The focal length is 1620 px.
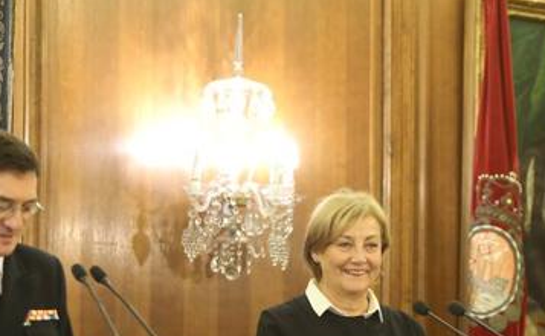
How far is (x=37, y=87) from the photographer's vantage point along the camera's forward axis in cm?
621

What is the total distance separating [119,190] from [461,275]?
1.60 metres

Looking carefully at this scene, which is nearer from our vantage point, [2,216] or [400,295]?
[2,216]

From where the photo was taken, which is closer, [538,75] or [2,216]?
[2,216]

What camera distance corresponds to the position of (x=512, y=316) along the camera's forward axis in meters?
6.42

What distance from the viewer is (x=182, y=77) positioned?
6511 millimetres

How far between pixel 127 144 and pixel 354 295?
5.76 ft

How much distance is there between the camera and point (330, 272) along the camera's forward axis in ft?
16.1

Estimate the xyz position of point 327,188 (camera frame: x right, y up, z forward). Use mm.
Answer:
(230, -86, 6782)

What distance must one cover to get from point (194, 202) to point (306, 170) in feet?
1.94

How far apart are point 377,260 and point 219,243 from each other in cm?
159

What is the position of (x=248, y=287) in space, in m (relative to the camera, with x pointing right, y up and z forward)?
(-0.10, -0.48, 6.54)

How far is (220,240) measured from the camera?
6.43 meters

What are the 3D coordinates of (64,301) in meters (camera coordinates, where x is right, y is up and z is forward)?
(-0.55, -0.36, 4.32)

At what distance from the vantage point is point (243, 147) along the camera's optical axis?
6425 millimetres

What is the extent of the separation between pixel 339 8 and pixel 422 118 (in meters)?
0.59

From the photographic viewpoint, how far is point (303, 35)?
6.80 metres

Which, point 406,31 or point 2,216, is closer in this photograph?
point 2,216

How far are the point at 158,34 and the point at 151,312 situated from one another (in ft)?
3.63

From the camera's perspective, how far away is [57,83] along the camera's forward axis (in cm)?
625

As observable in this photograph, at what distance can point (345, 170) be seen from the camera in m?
6.82
